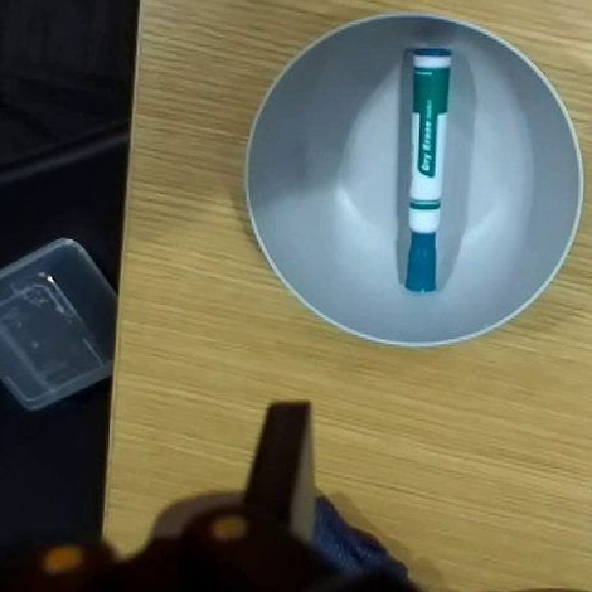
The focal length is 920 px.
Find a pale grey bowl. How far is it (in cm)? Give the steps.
Location: (330, 137)
Edges: (246, 180), (581, 180)
Span in pixels = 581 − 246 = 335 px
Real span ≈ 17.1 cm
Depth = focal length × real span / span in pixels = 920 × 17.1 / 335 = 47.0 cm
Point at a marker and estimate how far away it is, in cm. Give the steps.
Location: (431, 58)
Edges: (423, 291), (431, 48)
Span in pixels = √((431 − 423)² + (291 − 48)²) = 243 px
Real span ≈ 13.1 cm
Depth = focal length × real span / span in pixels = 920 × 13.1 / 243 = 49.6 cm
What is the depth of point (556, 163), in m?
0.477
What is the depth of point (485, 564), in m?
0.618
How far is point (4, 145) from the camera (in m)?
1.318
